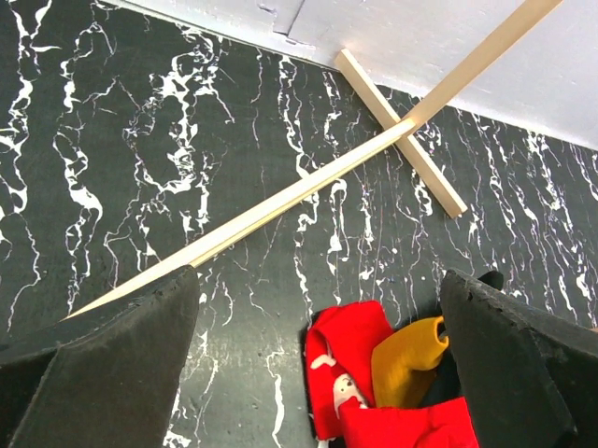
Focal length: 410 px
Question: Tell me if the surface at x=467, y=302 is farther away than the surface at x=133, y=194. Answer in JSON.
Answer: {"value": false}

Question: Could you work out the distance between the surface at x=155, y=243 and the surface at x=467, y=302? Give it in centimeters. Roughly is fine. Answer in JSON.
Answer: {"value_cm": 31}

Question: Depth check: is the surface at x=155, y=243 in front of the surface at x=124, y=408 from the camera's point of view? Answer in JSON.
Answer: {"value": false}

